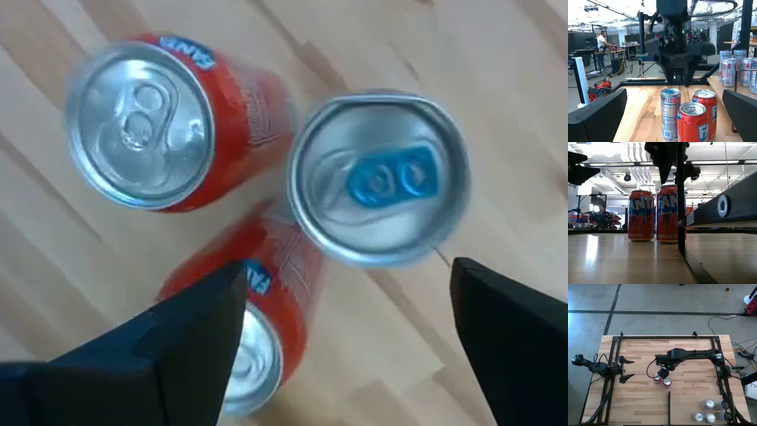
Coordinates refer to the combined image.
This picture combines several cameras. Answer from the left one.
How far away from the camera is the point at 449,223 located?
0.377ft

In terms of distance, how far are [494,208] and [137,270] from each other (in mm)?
248

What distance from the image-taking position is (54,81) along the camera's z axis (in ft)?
0.911

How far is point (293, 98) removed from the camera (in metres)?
0.247

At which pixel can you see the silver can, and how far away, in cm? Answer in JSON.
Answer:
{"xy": [380, 176], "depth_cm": 11.2}

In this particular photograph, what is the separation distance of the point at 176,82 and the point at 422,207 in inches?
3.39

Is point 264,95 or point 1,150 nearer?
point 264,95

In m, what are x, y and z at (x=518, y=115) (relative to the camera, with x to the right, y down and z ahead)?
(0.136, -0.057, 0.221)

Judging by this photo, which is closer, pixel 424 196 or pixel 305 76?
pixel 424 196

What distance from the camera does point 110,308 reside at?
31.2 centimetres

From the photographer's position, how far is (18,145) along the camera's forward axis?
295 millimetres

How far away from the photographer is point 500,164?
0.751 ft

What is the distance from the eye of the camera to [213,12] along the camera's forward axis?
0.246m

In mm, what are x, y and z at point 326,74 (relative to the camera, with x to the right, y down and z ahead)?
(27, -83, 239)

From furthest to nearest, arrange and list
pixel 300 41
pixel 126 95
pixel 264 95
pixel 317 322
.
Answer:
pixel 317 322, pixel 300 41, pixel 264 95, pixel 126 95

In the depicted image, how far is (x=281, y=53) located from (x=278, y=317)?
0.165 meters

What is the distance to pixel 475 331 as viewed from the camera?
0.289ft

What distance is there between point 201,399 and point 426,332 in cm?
22.3
